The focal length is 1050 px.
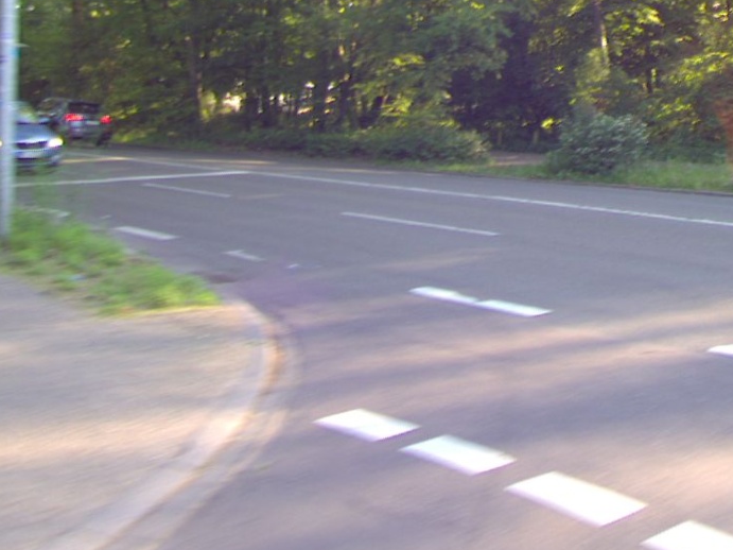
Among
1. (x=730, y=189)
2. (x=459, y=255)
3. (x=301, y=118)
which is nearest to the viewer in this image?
(x=459, y=255)

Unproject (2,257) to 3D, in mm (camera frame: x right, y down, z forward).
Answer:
(-3354, -180, 10079)

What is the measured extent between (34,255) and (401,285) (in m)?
3.41

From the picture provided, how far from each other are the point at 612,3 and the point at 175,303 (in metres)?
30.5

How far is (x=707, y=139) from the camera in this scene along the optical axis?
30.9m

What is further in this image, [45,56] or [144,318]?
[45,56]

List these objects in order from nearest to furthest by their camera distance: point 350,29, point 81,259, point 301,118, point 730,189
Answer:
1. point 81,259
2. point 730,189
3. point 350,29
4. point 301,118

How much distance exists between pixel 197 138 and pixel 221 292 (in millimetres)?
30641

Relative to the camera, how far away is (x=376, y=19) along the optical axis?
28600mm

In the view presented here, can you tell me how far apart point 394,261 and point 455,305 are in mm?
2405

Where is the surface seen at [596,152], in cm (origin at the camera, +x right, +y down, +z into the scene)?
(537, -274, 2411)

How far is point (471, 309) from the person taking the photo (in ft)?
26.5

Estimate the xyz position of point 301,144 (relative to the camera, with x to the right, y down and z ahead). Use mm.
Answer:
(-2017, -3928, 33096)

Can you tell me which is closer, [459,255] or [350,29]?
[459,255]

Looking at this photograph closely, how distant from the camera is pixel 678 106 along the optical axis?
108 feet

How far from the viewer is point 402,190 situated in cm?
1777

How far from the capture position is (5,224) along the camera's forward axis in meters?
11.2

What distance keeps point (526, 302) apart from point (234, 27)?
2869 cm

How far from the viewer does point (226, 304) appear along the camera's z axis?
828 cm

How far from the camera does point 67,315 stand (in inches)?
297

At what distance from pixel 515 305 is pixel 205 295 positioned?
242cm

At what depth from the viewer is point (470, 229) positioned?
12.9 m
